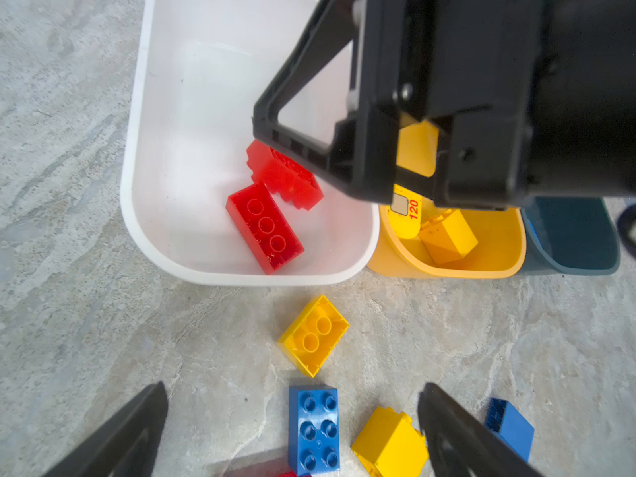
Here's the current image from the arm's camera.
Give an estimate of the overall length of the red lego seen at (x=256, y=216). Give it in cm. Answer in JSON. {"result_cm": 6.4}
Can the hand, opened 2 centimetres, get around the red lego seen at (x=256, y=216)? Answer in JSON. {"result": false}
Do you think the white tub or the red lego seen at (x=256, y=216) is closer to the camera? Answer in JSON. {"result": "red lego"}
